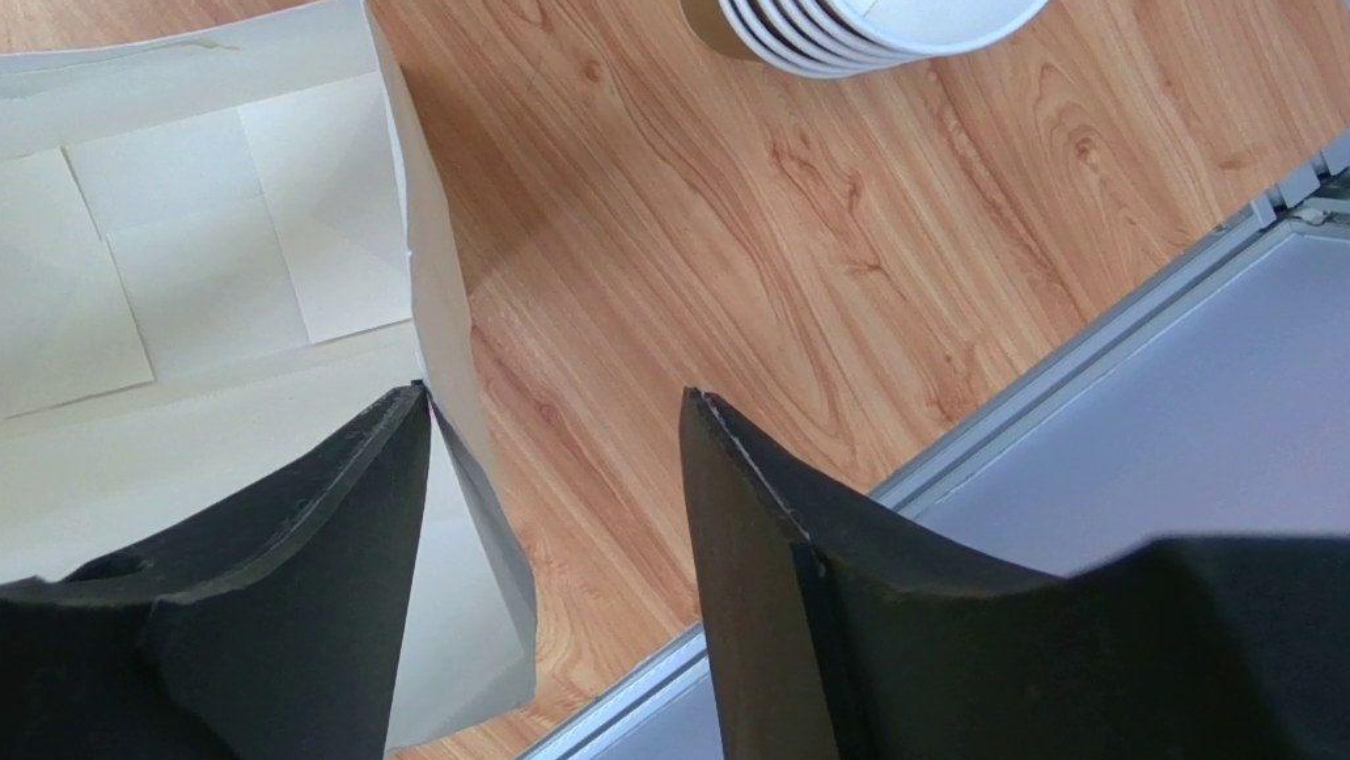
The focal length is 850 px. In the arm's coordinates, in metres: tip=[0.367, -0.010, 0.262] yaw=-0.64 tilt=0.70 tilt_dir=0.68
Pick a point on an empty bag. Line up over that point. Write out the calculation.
Empty bag: at (84, 296)
Spot straight below the gripper: (449, 243)
Offset right in the picture ≈ -0.156 m
Offset up in the picture ≈ -0.018 m
Picture right, in the arm's axes = (cos(yaw), sin(yaw)) = (cos(-0.64), sin(-0.64)) = (0.802, -0.597)
Picture up, in the arm's axes = (-sin(yaw), cos(yaw)) = (0.597, 0.802)
Move = offset right * picture right + offset up * picture up = -0.156 * (0.802, -0.597) + (-0.018) * (0.597, 0.802) = (-0.136, 0.079) m
New position = tip + move = (0.367, -0.010) + (-0.136, 0.079) = (0.231, 0.069) m
Distance to move = sqrt((-0.136)^2 + 0.079^2) = 0.157 m
Already lined up (within 0.02 m)? 0.157 >= 0.02, so no
